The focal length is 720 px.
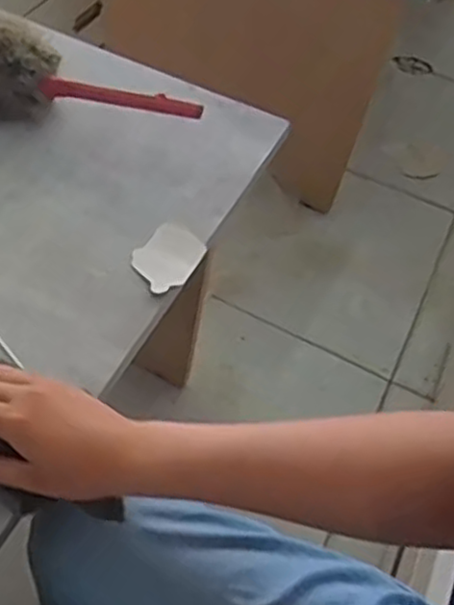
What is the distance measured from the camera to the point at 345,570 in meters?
0.54

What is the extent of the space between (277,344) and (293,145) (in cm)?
36.2

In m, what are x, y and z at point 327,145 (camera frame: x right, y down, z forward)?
(0.174, -0.279, 1.291)

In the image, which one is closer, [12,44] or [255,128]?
[12,44]

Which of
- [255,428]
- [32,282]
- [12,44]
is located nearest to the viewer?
[255,428]

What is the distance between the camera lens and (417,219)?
1.38 m

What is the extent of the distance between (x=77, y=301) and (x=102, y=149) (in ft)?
0.59

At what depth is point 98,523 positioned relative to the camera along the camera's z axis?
494mm

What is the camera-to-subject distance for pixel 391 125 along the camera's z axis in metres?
1.49

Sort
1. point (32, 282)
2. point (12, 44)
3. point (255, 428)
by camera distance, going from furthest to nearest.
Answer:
point (12, 44) > point (32, 282) > point (255, 428)

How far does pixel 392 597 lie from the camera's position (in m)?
0.55

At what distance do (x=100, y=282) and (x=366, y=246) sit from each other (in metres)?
0.84

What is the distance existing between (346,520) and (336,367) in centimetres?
71.5

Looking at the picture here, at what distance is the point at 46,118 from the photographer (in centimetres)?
67.2

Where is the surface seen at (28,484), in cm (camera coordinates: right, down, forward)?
(-12.3, 11.1, 44.5)

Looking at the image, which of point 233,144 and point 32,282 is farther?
point 233,144

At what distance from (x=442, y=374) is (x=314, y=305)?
0.22 meters

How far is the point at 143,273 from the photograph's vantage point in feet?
1.91

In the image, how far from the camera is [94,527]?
1.623 feet

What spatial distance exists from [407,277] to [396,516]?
92.2 centimetres

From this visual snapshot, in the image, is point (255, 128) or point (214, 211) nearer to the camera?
point (214, 211)

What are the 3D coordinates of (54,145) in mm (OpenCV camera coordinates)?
(-163, -149, 660)

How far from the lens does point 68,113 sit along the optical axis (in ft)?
2.22
